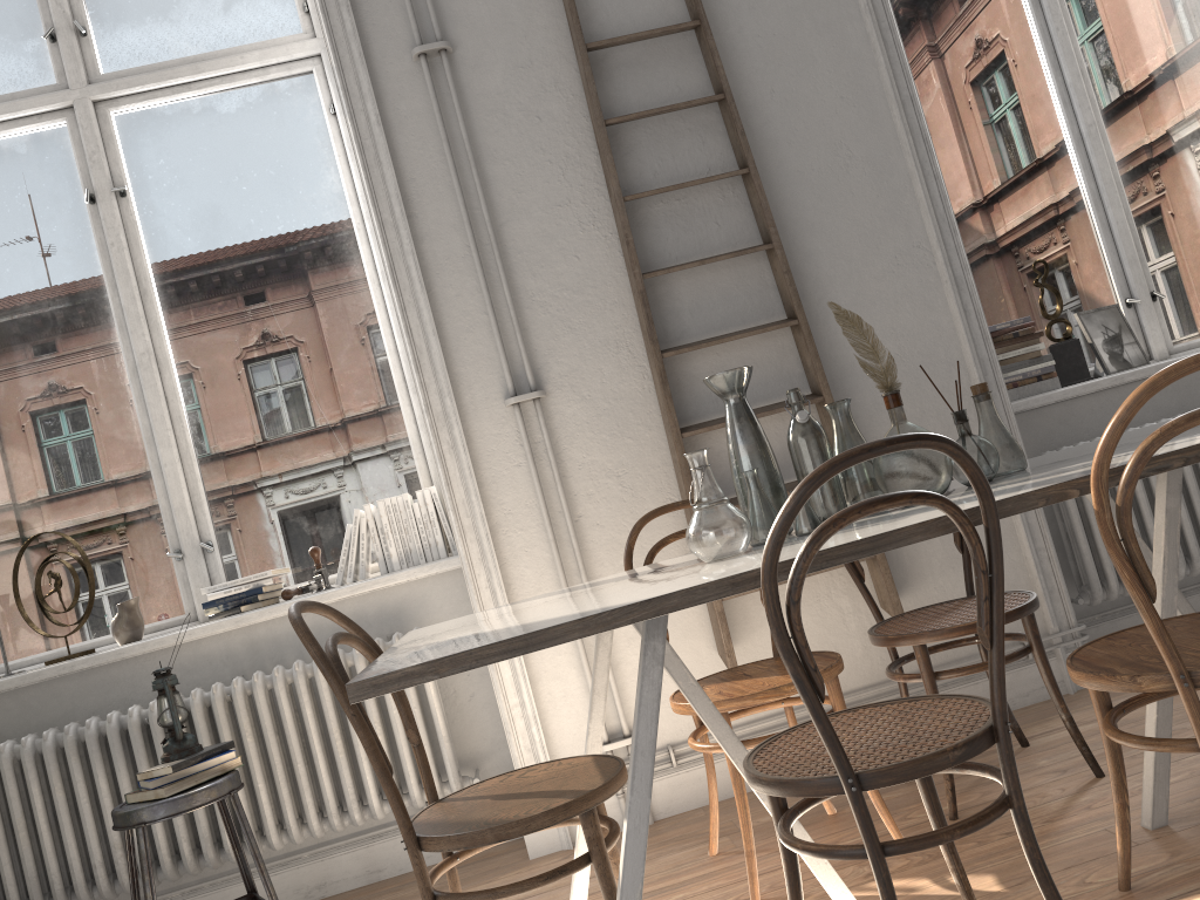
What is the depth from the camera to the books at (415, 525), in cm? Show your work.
Edges: (408, 494), (419, 564)
Physical size across the line of sight ≈ 24.4 cm
Apparent size = √((419 - 408)² + (564 - 494)²) = 71 px
Focal length ≈ 1040 px
Distance = focal length · physical size / apparent size = 1040 · 24.4 / 71 = 357.4 cm
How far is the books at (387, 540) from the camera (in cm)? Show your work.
Edges: (381, 500), (395, 571)
Physical size across the line of sight ≈ 24.8 cm
Apparent size = √((395 - 381)² + (571 - 500)²) = 72 px
Distance = focal length · physical size / apparent size = 1040 · 24.8 / 72 = 358.2 cm
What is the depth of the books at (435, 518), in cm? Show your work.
Edges: (425, 488), (444, 558)
Physical size across the line of sight ≈ 24.8 cm
Apparent size = √((444 - 425)² + (558 - 488)²) = 73 px
Distance = focal length · physical size / apparent size = 1040 · 24.8 / 73 = 353.3 cm
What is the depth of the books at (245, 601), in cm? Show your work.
Edges: (203, 609), (280, 590)
Physical size across the line of sight ≈ 26.4 cm
Apparent size = √((280 - 203)² + (609 - 590)²) = 79 px
Distance = focal length · physical size / apparent size = 1040 · 26.4 / 79 = 347.5 cm
